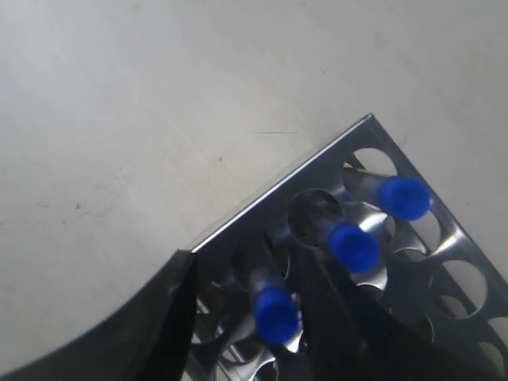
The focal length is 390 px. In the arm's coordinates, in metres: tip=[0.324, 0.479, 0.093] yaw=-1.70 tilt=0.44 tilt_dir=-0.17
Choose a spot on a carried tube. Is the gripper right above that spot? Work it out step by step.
Carried tube: at (275, 313)
Spot straight below the gripper: (251, 278)
Offset right in the picture ≈ 0.006 m
Offset up in the picture ≈ -0.004 m
Picture right, in the arm's axes = (cos(yaw), sin(yaw)) = (cos(-1.70), sin(-1.70)) = (-0.129, -0.992)
Picture up, in the arm's axes = (-sin(yaw), cos(yaw)) = (0.992, -0.129)
Move = offset right · picture right + offset up · picture up = 0.006 · (-0.129, -0.992) + (-0.004) · (0.992, -0.129) = (-0.005, -0.005) m
Target = tip + move = (0.324, 0.479) + (-0.005, -0.005) = (0.319, 0.474) m
Distance to move = √((-0.005)² + (-0.005)²) = 0.007 m
Lined up (within 0.02 m)? 0.007 < 0.02, so yes
